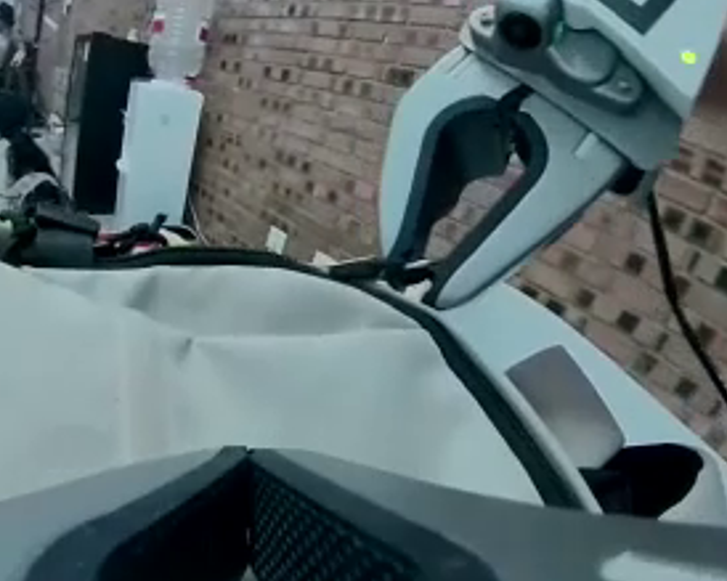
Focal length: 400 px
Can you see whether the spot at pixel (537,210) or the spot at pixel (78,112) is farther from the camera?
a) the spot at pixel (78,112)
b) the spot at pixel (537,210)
a)
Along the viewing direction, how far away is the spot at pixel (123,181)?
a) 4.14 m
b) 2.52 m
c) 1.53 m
c)
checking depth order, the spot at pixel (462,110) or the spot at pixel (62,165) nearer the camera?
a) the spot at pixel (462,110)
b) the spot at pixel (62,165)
a)
